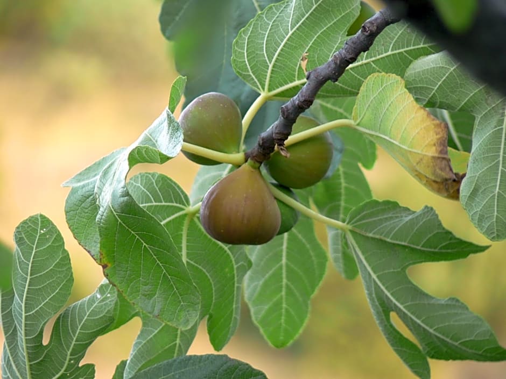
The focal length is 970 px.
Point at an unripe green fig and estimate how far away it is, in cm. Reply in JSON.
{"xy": [241, 209], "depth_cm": 54.4}
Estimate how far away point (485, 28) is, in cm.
29.6
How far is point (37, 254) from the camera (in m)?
0.587
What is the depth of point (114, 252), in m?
0.520
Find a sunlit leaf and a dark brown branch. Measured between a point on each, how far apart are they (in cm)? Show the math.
Sunlit leaf: at (397, 294), depth: about 62.8 cm
Dark brown branch: at (317, 83), depth: about 51.3 cm
Difference across the image: about 13.7 cm
Depth difference = 62.8 - 51.3 = 11.5 cm
Straight-line distance = sqrt(difference across the image^2 + depth difference^2) = sqrt(13.7^2 + 11.5^2) = 17.9 cm
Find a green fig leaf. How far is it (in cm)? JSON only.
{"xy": [133, 233], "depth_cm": 52.0}
